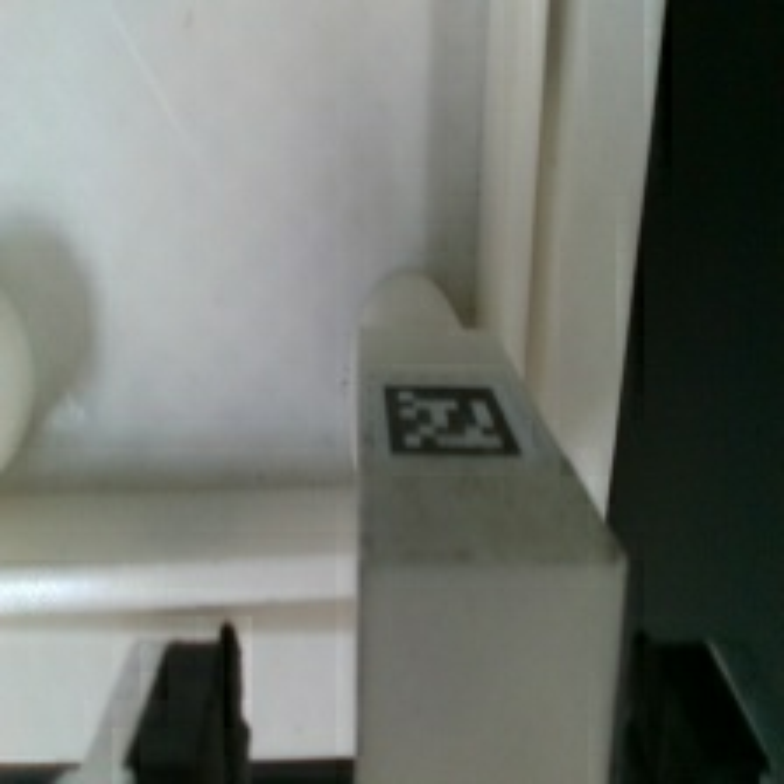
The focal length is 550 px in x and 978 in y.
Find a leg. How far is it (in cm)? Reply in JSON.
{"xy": [474, 526], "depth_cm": 7.0}
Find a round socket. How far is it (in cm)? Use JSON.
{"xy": [19, 369], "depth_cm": 14.3}
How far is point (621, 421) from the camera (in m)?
0.17
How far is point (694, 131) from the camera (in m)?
0.16
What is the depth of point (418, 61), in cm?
14.5
